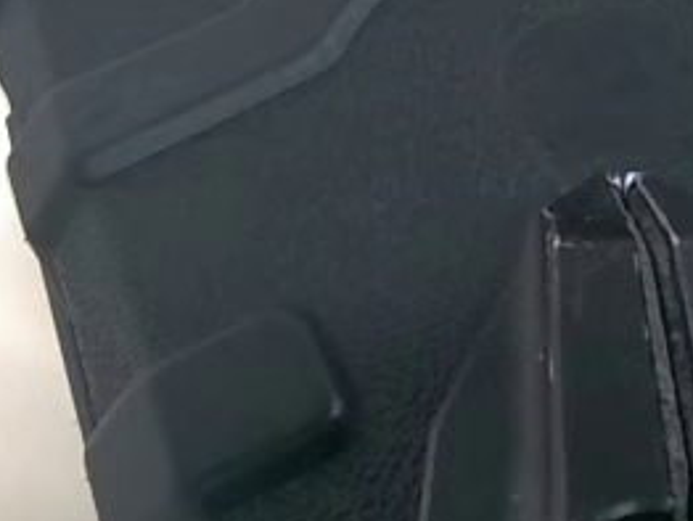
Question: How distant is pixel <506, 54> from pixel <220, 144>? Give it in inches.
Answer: 1.4 in

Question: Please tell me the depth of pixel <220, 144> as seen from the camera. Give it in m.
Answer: 0.131 m

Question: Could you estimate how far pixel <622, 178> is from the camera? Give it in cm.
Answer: 9.1 cm

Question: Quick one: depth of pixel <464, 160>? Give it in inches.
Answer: 4.7 in

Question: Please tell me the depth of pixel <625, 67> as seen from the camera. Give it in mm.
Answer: 121 mm

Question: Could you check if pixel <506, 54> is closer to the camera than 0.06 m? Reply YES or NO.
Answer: NO

